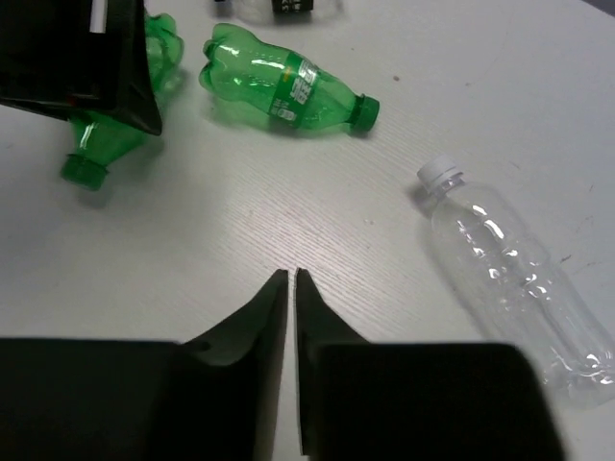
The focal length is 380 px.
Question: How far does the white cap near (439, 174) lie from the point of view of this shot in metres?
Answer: 0.304 m.

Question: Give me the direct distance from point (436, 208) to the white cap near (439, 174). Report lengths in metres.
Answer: 0.033 m.

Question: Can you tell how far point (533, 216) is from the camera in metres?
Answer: 0.342 m.

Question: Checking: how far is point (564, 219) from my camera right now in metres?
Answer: 0.342 m.

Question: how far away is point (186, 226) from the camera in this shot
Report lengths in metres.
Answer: 0.329 m.

